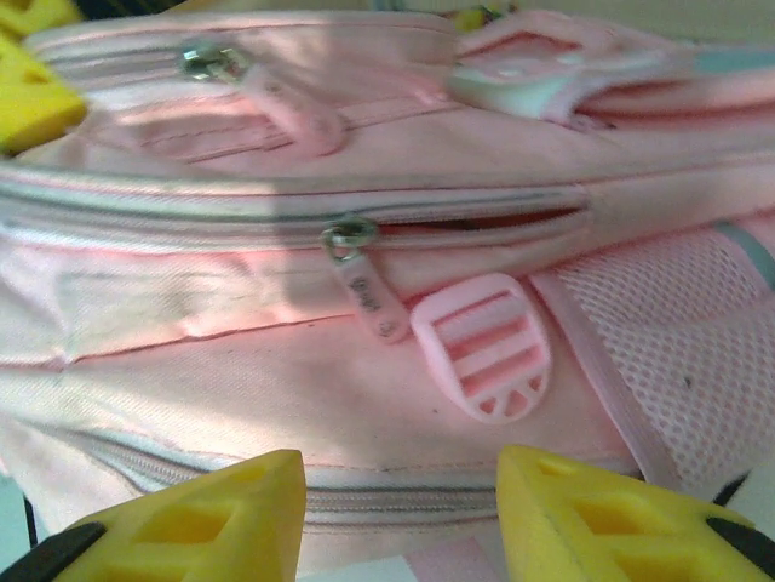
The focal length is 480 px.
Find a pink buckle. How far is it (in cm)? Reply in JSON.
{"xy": [484, 346], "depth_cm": 13.2}
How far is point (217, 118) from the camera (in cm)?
14.2
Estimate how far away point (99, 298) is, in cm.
12.8
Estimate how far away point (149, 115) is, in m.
0.140
